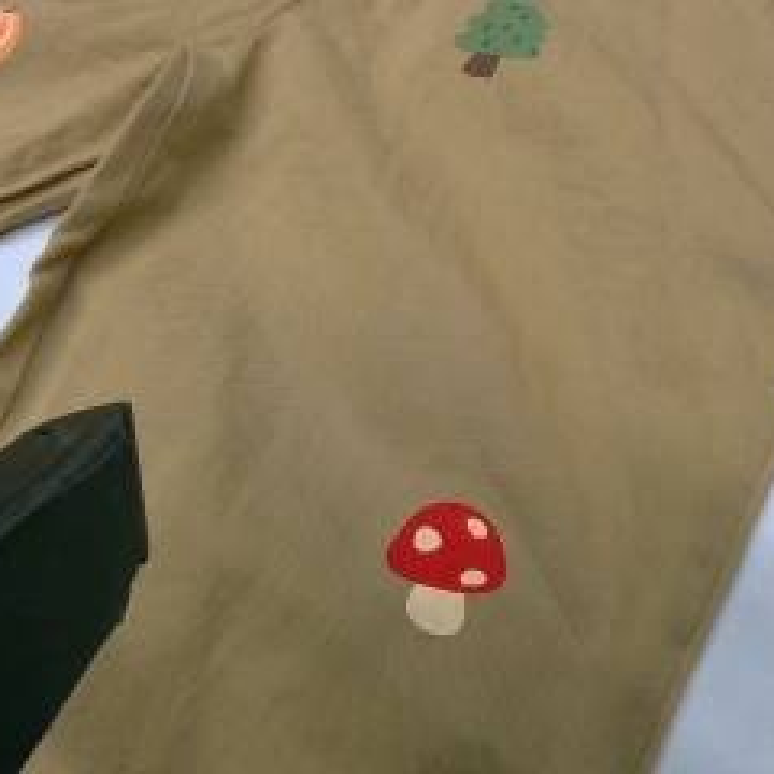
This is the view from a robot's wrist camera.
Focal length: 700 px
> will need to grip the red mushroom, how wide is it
24 millimetres
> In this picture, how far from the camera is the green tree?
226 millimetres
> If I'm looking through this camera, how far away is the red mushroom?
144 millimetres
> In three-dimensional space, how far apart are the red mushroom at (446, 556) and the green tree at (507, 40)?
170 millimetres
